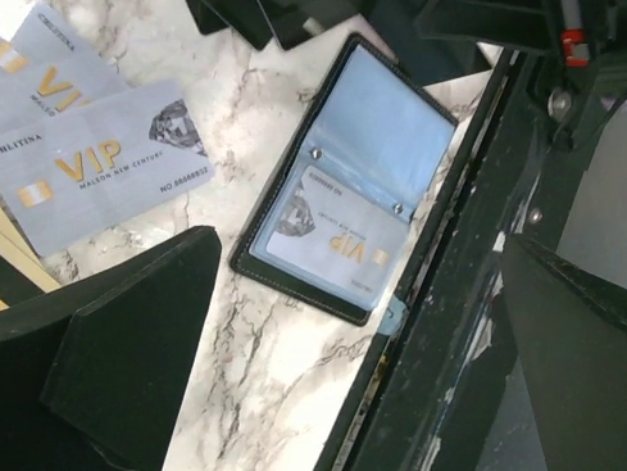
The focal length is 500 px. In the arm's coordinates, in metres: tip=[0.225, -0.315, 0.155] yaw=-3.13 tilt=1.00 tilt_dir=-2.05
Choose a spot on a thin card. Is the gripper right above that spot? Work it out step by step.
Thin card: pixel (75, 173)
Going straight down, the gripper lands at: (206, 212)
Error right in the image: about -0.061 m
Error up in the image: about 0.021 m
Image right, in the arm's axes = (cos(yaw), sin(yaw)) = (cos(-3.13), sin(-3.13)) = (-1.000, -0.012)
Image up, in the arm's axes = (-sin(yaw), cos(yaw)) = (0.012, -1.000)
Move = error right * image right + error up * image up = -0.061 * (-1.000, -0.012) + 0.021 * (0.012, -1.000) = (0.061, -0.020) m
Target = tip + move = (0.225, -0.315) + (0.061, -0.020) = (0.286, -0.335) m
Length of the move = sqrt(0.061^2 + (-0.020)^2) = 0.064 m
Lined up (within 0.02 m)? 0.064 >= 0.02, so no
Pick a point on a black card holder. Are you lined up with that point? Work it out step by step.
Black card holder: pixel (391, 182)
Going straight down, the gripper lands at: (206, 212)
Error right in the image: about 0.118 m
Error up in the image: about 0.013 m
Image right, in the arm's axes = (cos(yaw), sin(yaw)) = (cos(-3.13), sin(-3.13)) = (-1.000, -0.012)
Image up, in the arm's axes = (-sin(yaw), cos(yaw)) = (0.012, -1.000)
Move = error right * image right + error up * image up = 0.118 * (-1.000, -0.012) + 0.013 * (0.012, -1.000) = (-0.118, -0.014) m
Target = tip + move = (0.225, -0.315) + (-0.118, -0.014) = (0.107, -0.329) m
Length of the move = sqrt((-0.118)^2 + (-0.014)^2) = 0.119 m
Lined up (within 0.02 m)? 0.119 >= 0.02, so no
